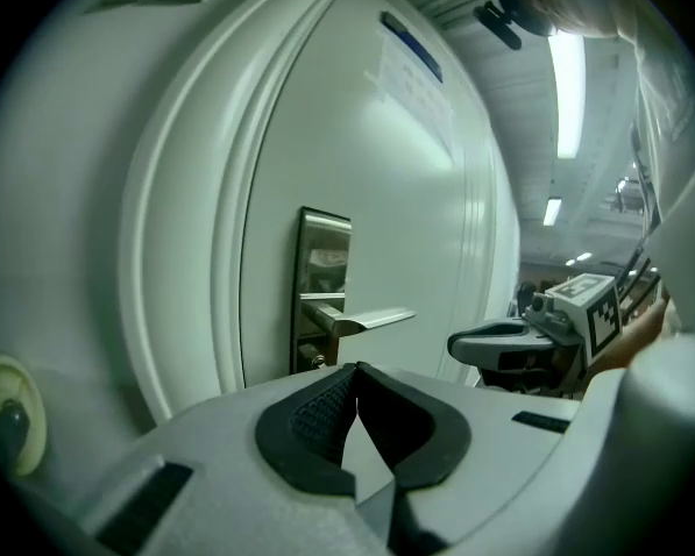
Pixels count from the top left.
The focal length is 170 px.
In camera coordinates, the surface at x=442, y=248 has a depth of 41.0 cm.
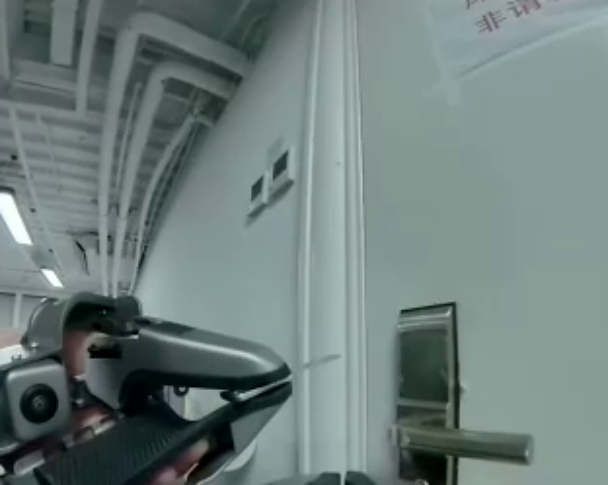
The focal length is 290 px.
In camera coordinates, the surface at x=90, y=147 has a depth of 196.9 cm.
